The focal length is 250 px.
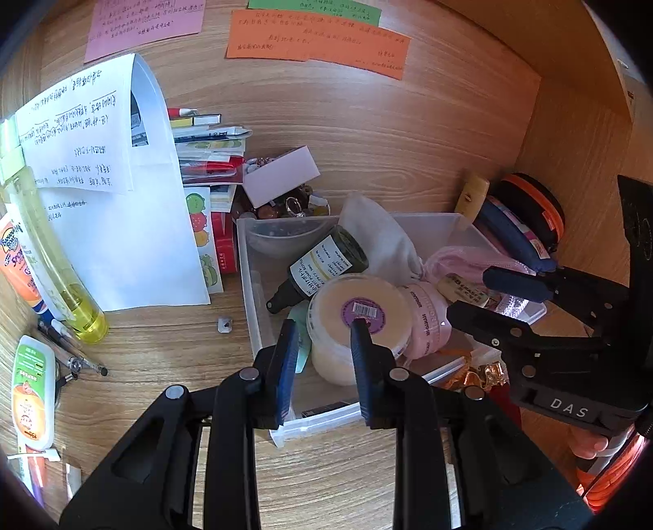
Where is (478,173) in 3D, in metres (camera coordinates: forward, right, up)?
(0.379, 0.280, 0.167)

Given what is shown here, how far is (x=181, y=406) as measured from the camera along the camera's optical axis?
2.21 inches

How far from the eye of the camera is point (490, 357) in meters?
0.197

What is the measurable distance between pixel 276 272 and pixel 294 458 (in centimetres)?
17.5

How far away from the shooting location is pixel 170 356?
17.3cm

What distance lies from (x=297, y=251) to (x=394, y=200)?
20.5cm

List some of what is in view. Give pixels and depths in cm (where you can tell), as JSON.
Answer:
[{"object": "pink jar", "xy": [425, 322], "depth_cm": 16.4}, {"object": "dark green bottle", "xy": [323, 265], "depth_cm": 17.7}, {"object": "cream jar", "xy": [343, 302], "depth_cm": 16.0}, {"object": "yellow bottle", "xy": [53, 261]}, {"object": "clear plastic bin", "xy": [249, 261]}, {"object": "pale teal bottle", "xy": [301, 338]}]

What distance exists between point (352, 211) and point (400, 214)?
0.227ft

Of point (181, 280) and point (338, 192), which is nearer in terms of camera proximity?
point (181, 280)

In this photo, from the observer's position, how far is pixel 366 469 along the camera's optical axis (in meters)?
0.132

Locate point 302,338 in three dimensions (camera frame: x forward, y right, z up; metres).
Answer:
(0.179, -0.018, -0.055)

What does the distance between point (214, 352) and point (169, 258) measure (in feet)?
0.284

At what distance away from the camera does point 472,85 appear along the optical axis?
0.257m

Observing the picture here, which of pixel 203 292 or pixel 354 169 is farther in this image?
pixel 354 169

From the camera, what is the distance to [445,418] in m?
0.059

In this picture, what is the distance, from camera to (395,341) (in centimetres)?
14.1

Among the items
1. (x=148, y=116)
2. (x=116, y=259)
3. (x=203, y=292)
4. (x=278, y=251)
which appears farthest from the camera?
(x=278, y=251)

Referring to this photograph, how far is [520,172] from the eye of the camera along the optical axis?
14.69 inches
